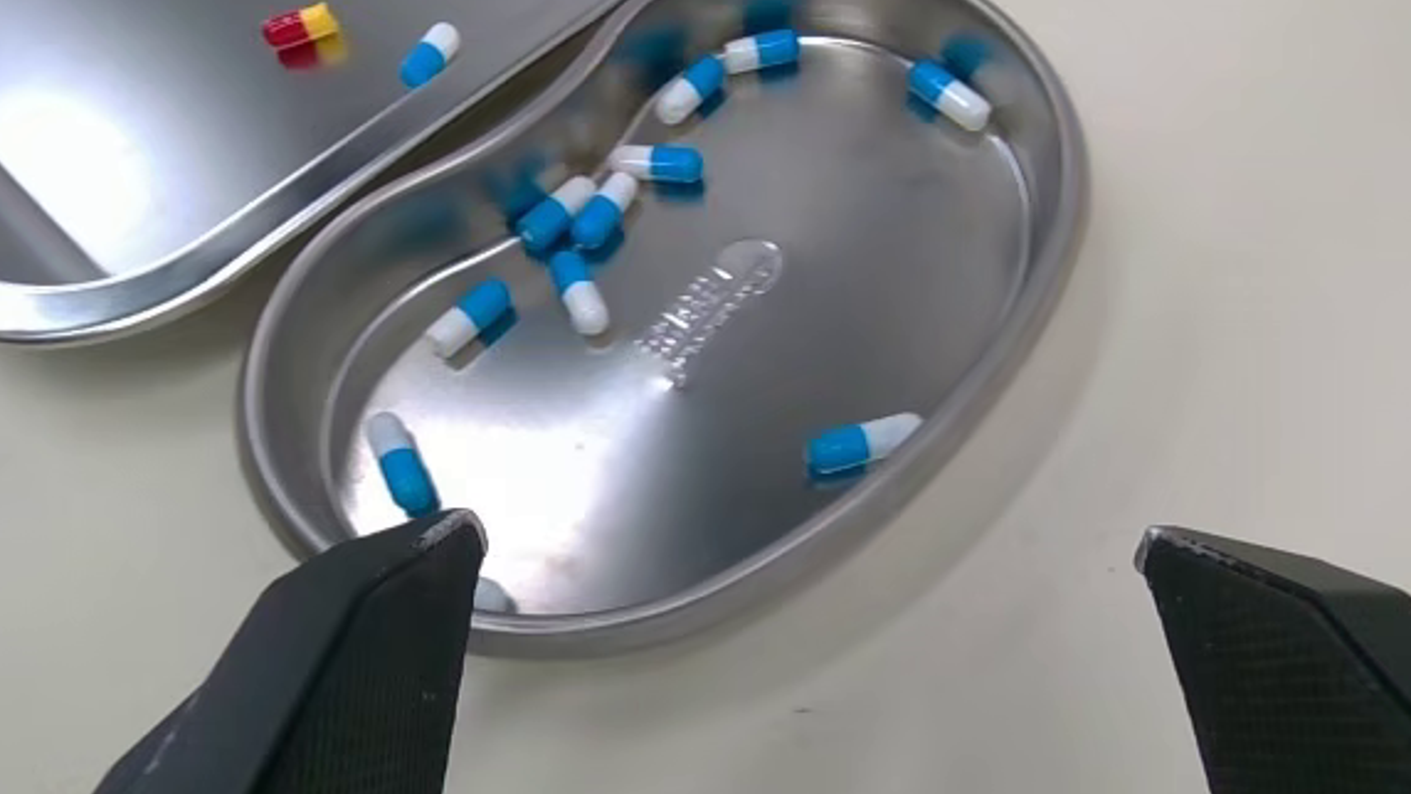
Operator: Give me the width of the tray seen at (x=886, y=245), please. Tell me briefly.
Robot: About 15.2 cm.
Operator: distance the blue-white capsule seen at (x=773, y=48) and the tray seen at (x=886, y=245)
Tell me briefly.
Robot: 5.9 cm or so.
